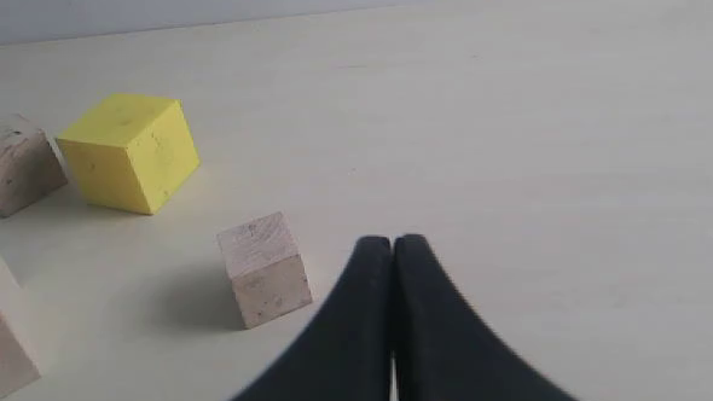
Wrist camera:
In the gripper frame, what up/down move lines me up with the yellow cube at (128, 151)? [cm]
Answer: down 8.7 cm
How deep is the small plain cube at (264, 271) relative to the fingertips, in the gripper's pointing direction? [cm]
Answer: roughly 16.7 cm
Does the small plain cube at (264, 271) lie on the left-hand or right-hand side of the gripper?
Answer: left
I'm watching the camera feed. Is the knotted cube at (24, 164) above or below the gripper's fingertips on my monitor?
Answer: above
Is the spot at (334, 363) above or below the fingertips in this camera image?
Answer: below
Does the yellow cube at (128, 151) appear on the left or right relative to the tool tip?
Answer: left
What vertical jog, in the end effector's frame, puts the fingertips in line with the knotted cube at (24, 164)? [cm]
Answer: down 11.4 cm
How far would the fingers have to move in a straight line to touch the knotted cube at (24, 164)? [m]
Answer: roughly 0.412 m
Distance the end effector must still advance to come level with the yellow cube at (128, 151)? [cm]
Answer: roughly 26.1 cm
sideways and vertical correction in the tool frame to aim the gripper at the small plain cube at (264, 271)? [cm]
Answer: left 6.3 cm and down 11.5 cm
